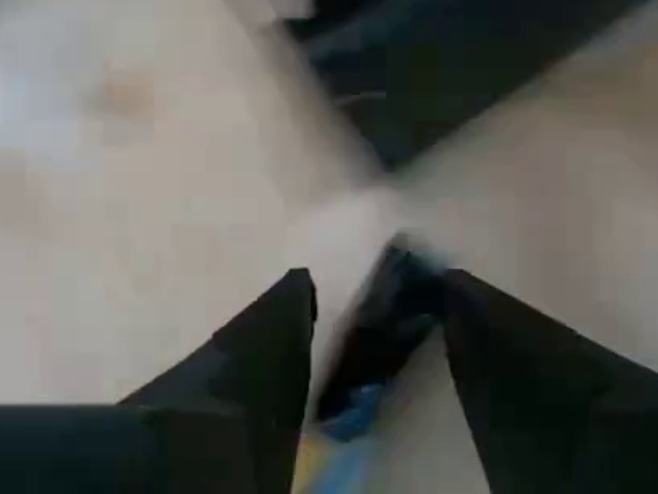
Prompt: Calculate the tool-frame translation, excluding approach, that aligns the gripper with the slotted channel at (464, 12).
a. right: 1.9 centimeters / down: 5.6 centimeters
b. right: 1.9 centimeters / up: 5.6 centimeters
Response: b

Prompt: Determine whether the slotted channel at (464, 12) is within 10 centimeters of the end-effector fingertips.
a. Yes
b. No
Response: a

